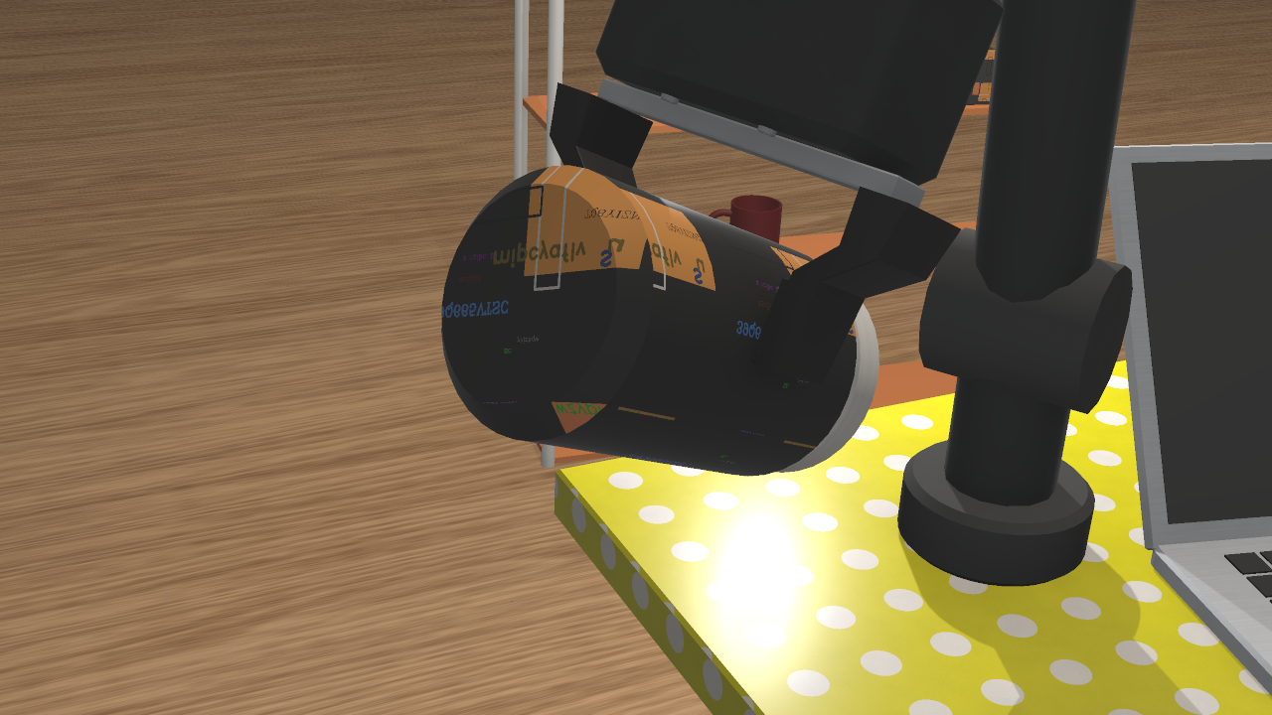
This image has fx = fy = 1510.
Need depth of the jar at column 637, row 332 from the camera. ~0.34 meters.
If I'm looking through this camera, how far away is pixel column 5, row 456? ~2.01 meters.
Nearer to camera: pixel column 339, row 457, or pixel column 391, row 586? Pixel column 391, row 586.
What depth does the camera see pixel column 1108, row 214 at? ~3.09 meters.
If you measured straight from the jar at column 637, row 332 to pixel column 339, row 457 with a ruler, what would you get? ~1.75 meters.
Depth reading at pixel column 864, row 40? ~0.36 meters.
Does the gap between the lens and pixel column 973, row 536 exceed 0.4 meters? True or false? True.
